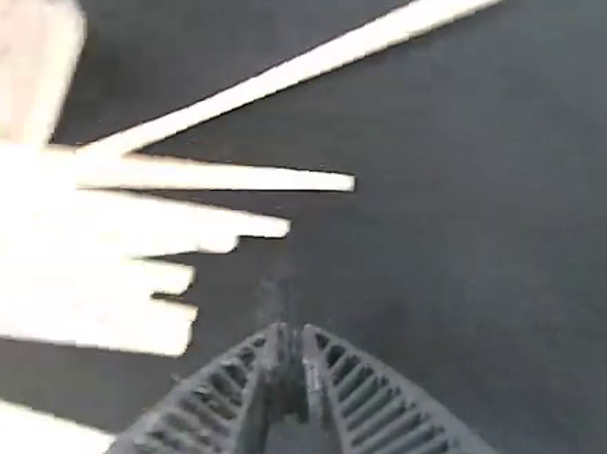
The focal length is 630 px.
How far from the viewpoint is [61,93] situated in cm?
19.7

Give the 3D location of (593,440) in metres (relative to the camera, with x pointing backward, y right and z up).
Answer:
(-0.162, 0.077, -0.057)

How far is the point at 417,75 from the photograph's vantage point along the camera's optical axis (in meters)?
0.203

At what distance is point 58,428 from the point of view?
0.521ft

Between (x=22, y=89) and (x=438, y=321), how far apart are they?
0.137m

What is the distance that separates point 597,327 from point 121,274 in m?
0.134

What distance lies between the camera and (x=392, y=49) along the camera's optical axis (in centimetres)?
20.6

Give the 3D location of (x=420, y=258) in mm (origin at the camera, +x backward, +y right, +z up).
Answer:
(-180, 34, -9)

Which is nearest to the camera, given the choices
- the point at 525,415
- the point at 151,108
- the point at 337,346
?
the point at 337,346

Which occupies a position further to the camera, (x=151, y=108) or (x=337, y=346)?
(x=151, y=108)

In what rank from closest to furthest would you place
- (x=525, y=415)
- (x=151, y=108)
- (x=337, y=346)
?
(x=337, y=346), (x=525, y=415), (x=151, y=108)

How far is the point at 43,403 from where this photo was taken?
0.529ft

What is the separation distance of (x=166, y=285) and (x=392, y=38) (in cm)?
10.8

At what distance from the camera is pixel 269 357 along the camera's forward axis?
12.0 centimetres

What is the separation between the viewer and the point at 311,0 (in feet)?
0.696

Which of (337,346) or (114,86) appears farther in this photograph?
(114,86)

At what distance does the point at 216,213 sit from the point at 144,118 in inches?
1.51

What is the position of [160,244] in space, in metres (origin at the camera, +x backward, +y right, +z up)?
(-0.178, -0.040, -0.005)

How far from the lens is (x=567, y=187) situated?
7.46 inches

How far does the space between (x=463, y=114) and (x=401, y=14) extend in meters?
0.041

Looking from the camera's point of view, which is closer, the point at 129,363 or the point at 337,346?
the point at 337,346

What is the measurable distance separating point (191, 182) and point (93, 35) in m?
0.061

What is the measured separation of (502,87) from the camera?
0.663 feet
